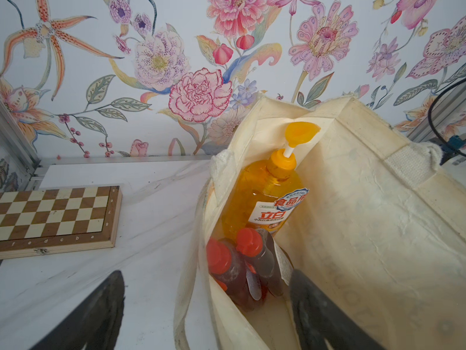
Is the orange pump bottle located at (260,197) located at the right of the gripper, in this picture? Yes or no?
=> yes
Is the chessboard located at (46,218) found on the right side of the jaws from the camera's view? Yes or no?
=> no
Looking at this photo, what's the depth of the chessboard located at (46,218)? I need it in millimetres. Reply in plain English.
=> Roughly 375 millimetres.
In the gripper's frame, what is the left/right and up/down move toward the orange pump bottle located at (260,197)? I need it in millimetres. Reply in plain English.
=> Move the gripper 72 millimetres right and 63 millimetres down.
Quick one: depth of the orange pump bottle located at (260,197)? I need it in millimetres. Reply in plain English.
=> That's 266 millimetres.
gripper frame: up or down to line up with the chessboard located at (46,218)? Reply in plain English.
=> In the gripper's frame, pointing straight at the chessboard located at (46,218) requires the gripper to move down.
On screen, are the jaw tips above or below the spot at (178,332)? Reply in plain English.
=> The jaw tips appear above the spot at (178,332) in the image.
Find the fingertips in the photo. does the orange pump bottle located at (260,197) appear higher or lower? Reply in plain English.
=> The orange pump bottle located at (260,197) is higher in the photo.
